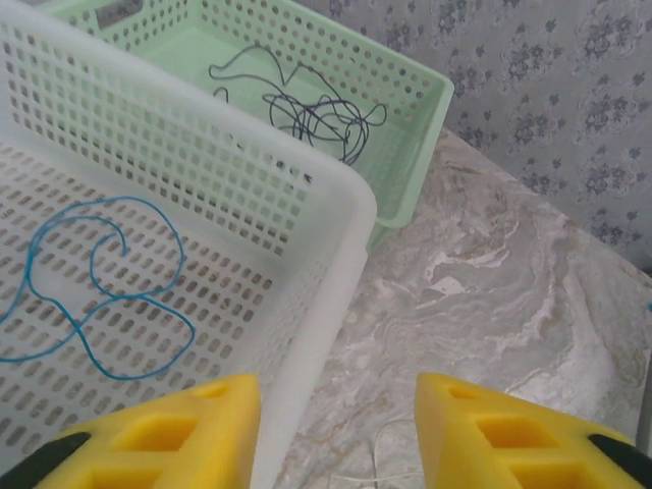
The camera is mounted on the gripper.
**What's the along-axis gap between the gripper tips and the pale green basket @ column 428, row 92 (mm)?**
414 mm in the pointing direction.

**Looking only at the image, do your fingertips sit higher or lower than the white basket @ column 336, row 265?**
In the image, the fingertips appear lower than the white basket @ column 336, row 265.

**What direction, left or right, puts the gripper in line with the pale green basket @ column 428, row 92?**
The pale green basket @ column 428, row 92? right.

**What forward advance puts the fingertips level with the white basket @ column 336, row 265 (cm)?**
Approx. 13.0 cm.

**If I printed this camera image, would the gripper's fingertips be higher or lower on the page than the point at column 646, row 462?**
The gripper's fingertips are higher in the camera image.

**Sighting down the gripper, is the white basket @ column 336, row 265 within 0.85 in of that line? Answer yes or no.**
no

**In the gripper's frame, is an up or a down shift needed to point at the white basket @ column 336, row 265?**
Move the gripper down.

